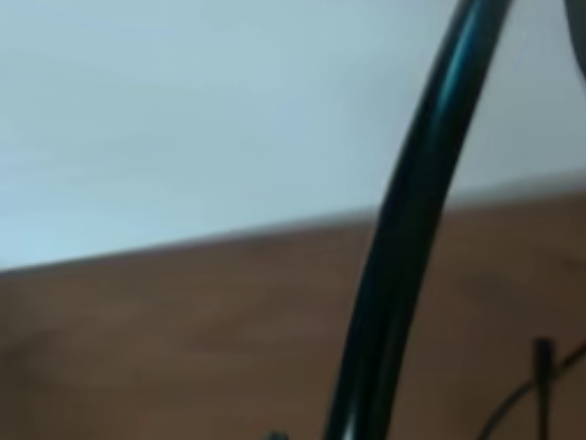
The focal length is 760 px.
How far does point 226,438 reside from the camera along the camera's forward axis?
617 millimetres

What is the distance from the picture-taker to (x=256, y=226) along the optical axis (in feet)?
2.312

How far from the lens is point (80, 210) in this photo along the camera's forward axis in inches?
26.54

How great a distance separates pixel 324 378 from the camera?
62.6cm

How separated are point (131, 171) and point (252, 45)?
0.168 meters

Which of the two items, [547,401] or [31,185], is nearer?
[547,401]

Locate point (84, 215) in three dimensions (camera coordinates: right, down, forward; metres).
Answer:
(-0.187, -0.004, 0.681)

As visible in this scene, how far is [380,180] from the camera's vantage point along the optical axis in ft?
2.158

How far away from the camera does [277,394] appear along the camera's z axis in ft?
2.058

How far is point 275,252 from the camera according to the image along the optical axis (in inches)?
27.87

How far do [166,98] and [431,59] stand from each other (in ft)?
0.649

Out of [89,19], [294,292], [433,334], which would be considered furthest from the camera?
[294,292]

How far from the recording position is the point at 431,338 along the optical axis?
62.3 cm

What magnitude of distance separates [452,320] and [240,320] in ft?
0.609

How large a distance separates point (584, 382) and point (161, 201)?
37.8 cm

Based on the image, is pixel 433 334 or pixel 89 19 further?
pixel 433 334

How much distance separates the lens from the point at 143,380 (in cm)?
66.4

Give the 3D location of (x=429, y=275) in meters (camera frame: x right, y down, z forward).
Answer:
(0.118, 0.049, 0.655)

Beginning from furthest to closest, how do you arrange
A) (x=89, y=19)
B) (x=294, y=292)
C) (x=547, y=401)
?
(x=294, y=292)
(x=547, y=401)
(x=89, y=19)

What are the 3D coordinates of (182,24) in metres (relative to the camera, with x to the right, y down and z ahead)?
(-0.075, -0.132, 0.514)

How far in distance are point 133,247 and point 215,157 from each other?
0.156 metres

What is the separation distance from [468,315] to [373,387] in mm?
580
